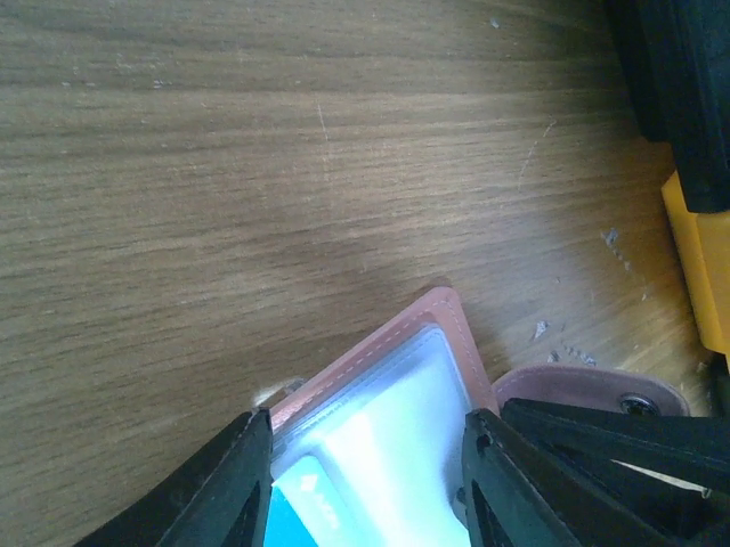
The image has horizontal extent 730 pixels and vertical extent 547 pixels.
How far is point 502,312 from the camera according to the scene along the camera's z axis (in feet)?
0.446

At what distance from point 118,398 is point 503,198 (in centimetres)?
10.6

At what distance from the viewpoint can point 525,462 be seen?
68 millimetres

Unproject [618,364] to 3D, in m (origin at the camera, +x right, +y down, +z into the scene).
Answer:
(0.103, 0.035, 0.179)

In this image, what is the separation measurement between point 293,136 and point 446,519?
109mm

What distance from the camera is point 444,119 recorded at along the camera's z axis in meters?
0.111

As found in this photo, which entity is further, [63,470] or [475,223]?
[475,223]

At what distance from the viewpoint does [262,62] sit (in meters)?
0.085

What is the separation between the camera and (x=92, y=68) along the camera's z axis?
2.82 inches

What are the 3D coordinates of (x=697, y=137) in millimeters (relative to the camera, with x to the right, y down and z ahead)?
(89, -38, 118)

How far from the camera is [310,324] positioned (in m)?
0.102

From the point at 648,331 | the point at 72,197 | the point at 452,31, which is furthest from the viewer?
the point at 648,331

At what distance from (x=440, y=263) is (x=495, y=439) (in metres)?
0.051

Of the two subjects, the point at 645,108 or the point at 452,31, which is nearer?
the point at 452,31

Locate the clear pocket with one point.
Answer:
[291,524]

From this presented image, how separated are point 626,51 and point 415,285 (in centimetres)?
10.1

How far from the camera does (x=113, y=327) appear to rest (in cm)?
8.1

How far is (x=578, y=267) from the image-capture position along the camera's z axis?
15.2 centimetres
